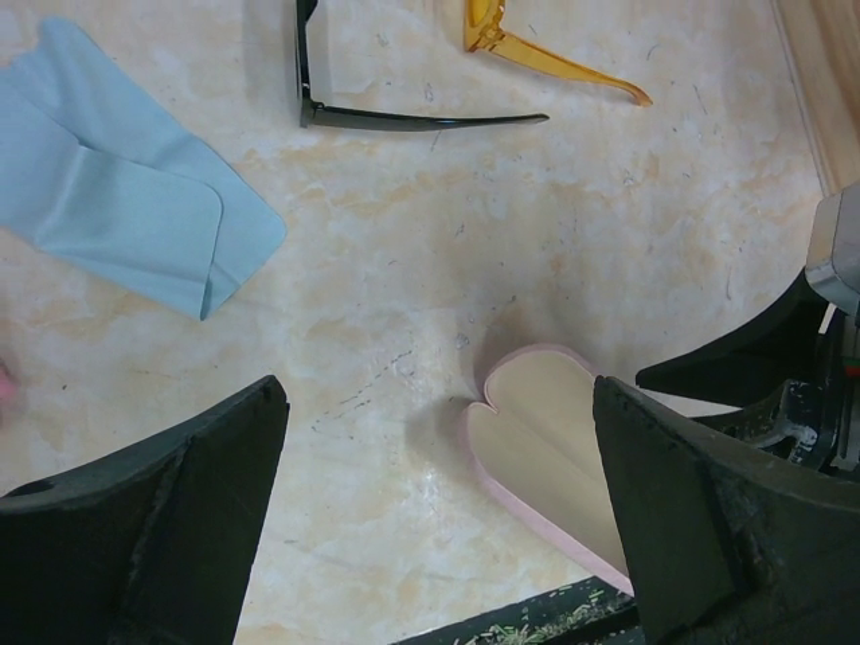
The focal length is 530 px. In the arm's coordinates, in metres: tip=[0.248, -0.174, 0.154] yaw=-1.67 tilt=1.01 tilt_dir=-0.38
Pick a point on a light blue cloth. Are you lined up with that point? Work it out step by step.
Light blue cloth: at (124, 195)
Going straight down, the gripper lands at: (334, 380)
Error right in the picture ≈ -0.100 m
Error up in the picture ≈ 0.084 m
Picture right, in the arm's axes = (cos(yaw), sin(yaw)) = (cos(-1.67), sin(-1.67)) = (-0.099, -0.995)
Picture up, in the arm's axes = (-sin(yaw), cos(yaw)) = (0.995, -0.099)
Move = error right × picture right + error up × picture up = -0.100 × (-0.099, -0.995) + 0.084 × (0.995, -0.099) = (0.093, 0.091) m
Goal = tip + move = (0.248, -0.174) + (0.093, 0.091) = (0.341, -0.083) m
Length of the move = √(0.093² + 0.091²) = 0.130 m
Lined up (within 0.02 m)? 0.130 ≥ 0.02, so no
